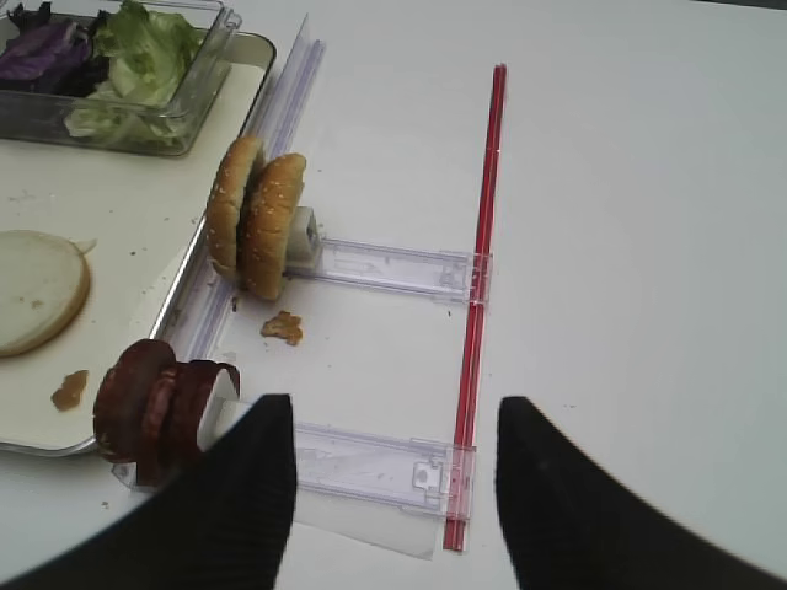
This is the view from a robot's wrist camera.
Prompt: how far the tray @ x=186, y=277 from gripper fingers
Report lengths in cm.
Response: The fingertips are 30.1 cm from the tray @ x=186, y=277.

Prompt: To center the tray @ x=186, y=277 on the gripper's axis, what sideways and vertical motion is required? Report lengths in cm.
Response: The alignment correction needed for the tray @ x=186, y=277 in the gripper's frame is 13.3 cm to the left and 6.8 cm down.

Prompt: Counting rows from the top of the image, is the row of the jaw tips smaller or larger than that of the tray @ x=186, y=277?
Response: The row number is larger for the jaw tips.

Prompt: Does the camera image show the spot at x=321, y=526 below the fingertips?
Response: Yes.

